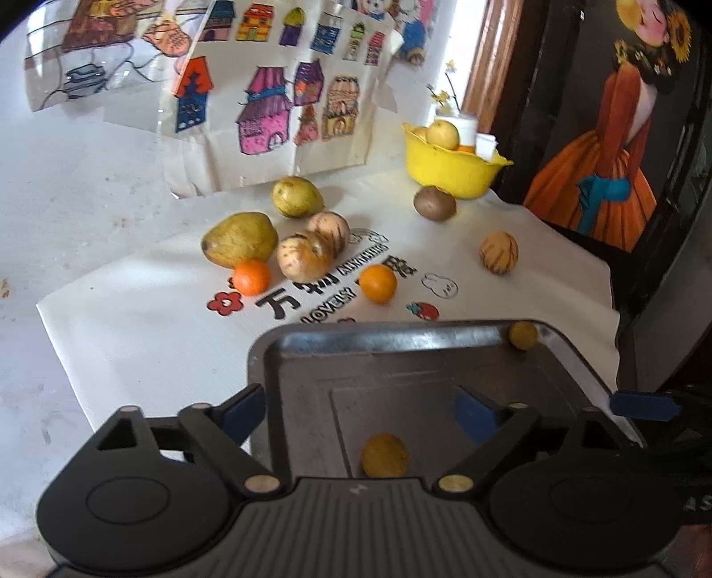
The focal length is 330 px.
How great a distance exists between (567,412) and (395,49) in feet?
1.832

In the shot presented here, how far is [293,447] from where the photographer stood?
18.1cm

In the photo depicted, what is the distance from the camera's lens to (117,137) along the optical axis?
0.700ft

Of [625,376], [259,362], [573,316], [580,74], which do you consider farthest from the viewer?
[625,376]

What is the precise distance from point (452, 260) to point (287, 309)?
0.725ft

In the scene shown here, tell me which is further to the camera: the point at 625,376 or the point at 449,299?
the point at 625,376

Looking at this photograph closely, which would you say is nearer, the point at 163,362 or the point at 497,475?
the point at 497,475

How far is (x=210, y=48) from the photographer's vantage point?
22.3 cm

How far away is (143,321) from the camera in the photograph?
22.9 centimetres

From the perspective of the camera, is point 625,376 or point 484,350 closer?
point 484,350

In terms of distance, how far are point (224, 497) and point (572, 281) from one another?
52.0 cm

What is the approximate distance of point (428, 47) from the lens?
19.34 inches

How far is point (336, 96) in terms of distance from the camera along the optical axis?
0.404m

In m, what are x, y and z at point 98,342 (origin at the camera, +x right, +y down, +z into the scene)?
(-0.207, 0.027, 0.201)

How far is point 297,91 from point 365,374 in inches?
13.57

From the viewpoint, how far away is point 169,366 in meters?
0.207

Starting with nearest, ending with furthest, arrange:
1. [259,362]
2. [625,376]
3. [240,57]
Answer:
[259,362] → [240,57] → [625,376]

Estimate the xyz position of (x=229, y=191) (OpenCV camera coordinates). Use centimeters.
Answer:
(-15.4, -14.1, 35.7)

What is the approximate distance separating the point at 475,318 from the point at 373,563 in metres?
0.301

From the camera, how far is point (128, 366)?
7.71 inches

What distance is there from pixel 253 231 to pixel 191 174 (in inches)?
4.29

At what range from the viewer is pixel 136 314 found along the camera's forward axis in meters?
0.232

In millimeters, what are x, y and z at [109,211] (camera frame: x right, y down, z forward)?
(-247, -97, 248)
